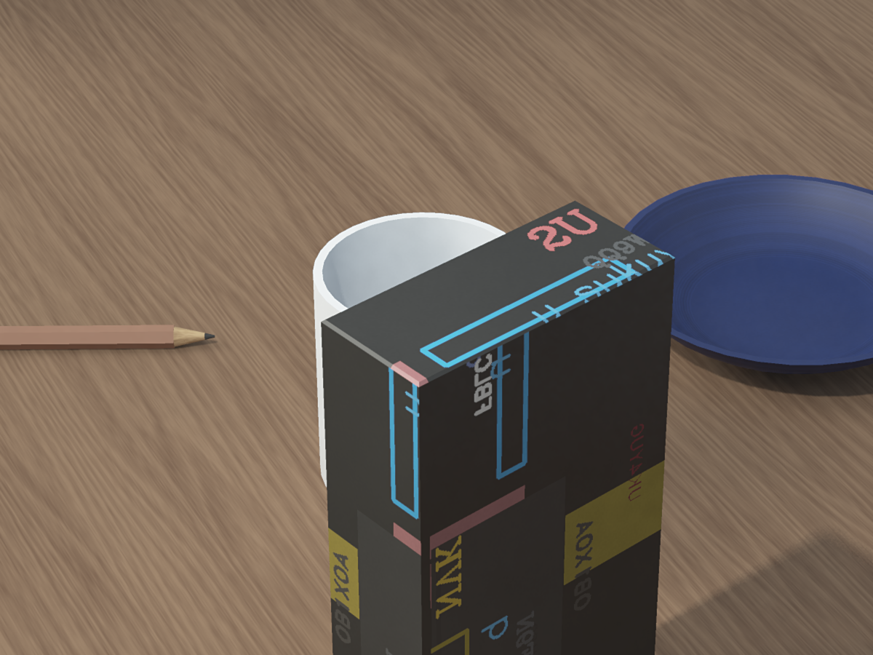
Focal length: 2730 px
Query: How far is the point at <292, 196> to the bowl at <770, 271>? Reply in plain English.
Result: distance from the point at <292, 196> to the bowl at <770, 271> is roughly 20 cm
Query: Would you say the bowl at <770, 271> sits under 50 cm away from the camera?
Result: No
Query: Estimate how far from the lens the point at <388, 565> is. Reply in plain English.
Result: The point at <388, 565> appears at a camera distance of 73 cm.
